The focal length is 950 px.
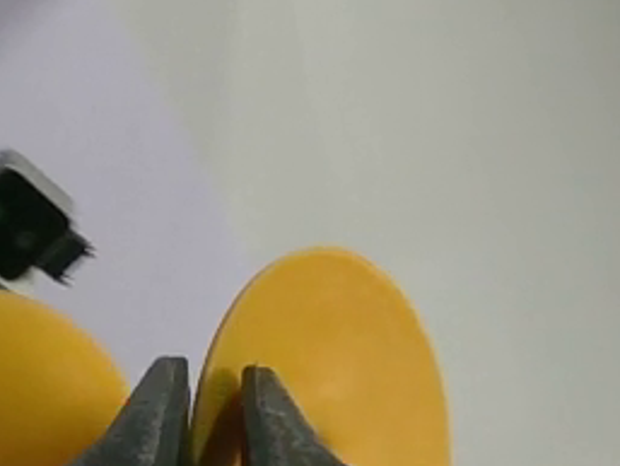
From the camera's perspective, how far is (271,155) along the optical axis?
1.12m

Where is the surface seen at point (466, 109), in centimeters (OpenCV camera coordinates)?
(19.9, -15.8, 124.3)

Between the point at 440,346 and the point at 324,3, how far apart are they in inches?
17.73

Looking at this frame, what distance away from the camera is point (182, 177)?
1.02 metres

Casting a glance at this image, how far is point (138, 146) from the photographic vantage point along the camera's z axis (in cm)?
100.7

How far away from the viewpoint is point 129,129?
3.307 ft

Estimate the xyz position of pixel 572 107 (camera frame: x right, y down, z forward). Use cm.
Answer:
(35.1, -16.8, 130.9)

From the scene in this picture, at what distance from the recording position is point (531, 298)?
1.20m

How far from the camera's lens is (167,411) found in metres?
0.12

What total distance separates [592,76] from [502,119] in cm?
16.9

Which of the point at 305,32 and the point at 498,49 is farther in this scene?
the point at 498,49

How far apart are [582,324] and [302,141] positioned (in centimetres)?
42.5

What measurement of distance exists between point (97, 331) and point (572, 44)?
78.8 centimetres

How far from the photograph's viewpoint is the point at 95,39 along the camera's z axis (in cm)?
102.2

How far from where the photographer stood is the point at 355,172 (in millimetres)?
1154

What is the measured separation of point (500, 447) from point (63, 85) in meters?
0.65

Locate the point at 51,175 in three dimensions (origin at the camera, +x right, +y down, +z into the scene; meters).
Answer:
(-0.267, -0.060, 0.958)

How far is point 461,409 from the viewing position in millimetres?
1121

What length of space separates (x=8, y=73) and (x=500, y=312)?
0.64m
